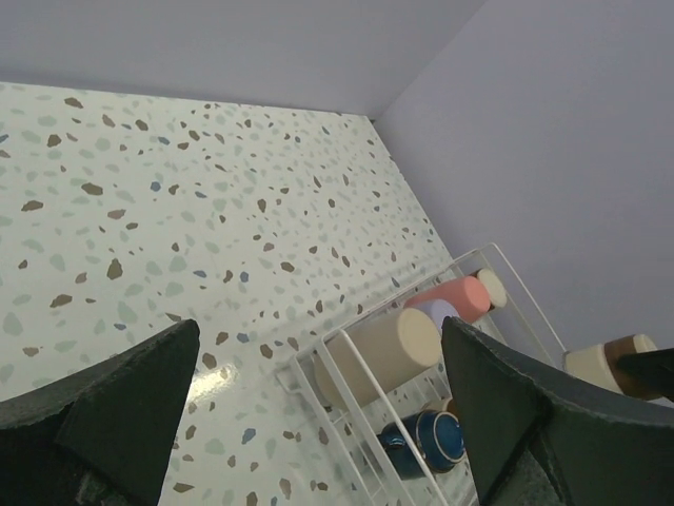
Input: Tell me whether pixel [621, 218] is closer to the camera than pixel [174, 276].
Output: No
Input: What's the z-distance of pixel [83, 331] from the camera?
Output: It's about 38.6 centimetres away.
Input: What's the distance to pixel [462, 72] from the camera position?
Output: 81.4 centimetres, roughly.
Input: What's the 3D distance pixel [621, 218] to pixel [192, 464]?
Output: Straight line: 71.7 centimetres.
